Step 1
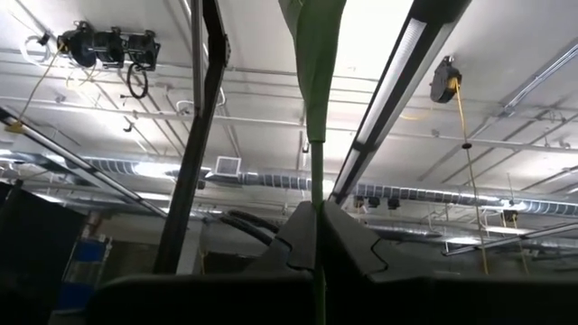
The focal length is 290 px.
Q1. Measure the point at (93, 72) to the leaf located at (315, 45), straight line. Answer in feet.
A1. ~11.7 feet

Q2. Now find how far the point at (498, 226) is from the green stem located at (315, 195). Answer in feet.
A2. ~19.2 feet

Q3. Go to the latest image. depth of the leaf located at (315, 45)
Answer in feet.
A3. ~0.3 feet

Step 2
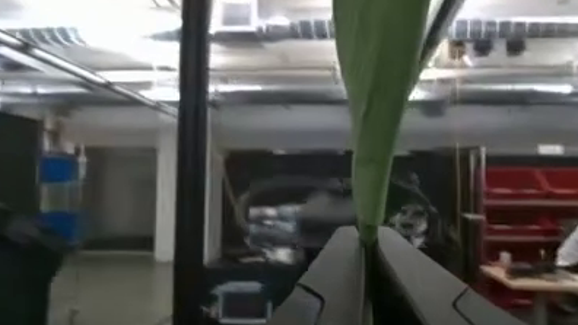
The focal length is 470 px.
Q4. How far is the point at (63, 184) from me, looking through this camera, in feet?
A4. ~14.4 feet

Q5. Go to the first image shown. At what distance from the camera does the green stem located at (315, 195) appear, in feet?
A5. ~0.3 feet

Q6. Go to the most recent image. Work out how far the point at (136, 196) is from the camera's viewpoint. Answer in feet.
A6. ~16.8 feet

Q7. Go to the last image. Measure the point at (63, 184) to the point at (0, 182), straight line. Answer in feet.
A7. ~6.1 feet

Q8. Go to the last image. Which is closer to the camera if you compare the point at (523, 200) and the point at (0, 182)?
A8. The point at (0, 182)

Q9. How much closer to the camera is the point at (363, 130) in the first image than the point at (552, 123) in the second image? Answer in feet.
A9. 8.4 feet

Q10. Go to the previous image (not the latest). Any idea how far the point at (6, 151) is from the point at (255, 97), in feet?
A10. ~12.4 feet

